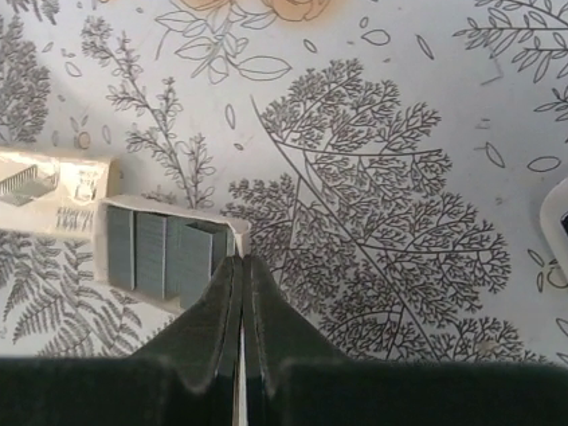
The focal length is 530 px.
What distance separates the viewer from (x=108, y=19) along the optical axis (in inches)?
8.36

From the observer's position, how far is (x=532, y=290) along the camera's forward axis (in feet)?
0.47

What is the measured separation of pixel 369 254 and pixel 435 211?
2.4 cm

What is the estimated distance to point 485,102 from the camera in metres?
0.15

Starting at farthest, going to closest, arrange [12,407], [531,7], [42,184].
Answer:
1. [42,184]
2. [531,7]
3. [12,407]

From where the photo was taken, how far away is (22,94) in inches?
9.50

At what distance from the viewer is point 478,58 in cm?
14.7

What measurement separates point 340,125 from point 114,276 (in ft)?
0.29

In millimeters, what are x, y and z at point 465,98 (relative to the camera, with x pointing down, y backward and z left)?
(-32, -149, -50)

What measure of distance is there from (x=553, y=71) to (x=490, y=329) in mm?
70

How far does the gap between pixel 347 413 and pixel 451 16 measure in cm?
14.2

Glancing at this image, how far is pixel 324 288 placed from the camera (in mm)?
172

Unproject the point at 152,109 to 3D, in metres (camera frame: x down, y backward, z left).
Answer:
(-0.041, -0.203, 0.052)

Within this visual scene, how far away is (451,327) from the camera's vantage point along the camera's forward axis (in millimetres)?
154

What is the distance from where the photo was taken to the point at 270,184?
0.18 m

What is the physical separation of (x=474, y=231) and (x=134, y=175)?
0.13m

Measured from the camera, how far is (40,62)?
23.4 centimetres

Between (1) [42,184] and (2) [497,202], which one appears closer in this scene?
(2) [497,202]

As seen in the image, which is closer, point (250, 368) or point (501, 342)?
point (250, 368)

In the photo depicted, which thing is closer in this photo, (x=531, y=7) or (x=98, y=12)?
(x=531, y=7)

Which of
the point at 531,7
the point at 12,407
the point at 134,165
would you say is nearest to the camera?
the point at 12,407

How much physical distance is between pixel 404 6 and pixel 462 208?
0.06 meters

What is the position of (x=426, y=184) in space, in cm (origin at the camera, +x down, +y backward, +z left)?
(-0.8, -15.6, -4.1)
